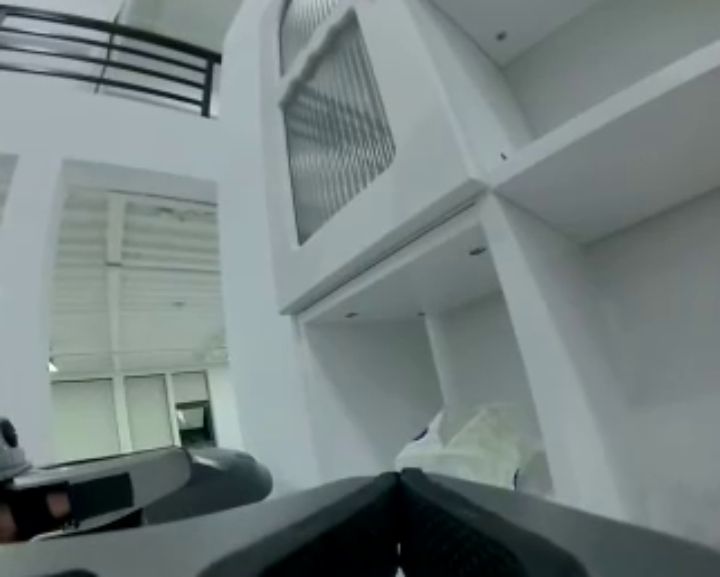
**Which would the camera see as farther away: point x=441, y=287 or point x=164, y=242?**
Looking at point x=441, y=287 and point x=164, y=242, the one further back is point x=164, y=242.

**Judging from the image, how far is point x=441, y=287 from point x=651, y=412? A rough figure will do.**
The segment joining point x=441, y=287 and point x=651, y=412 has a length of 0.29 metres.

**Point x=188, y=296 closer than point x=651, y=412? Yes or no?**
no

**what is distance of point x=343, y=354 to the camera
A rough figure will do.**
In this image, the depth of point x=343, y=354 is roughly 0.42 metres.

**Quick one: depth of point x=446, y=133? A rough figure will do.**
The camera is separated from point x=446, y=133 by 0.23 metres.

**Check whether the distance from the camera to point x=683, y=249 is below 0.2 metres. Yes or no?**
no

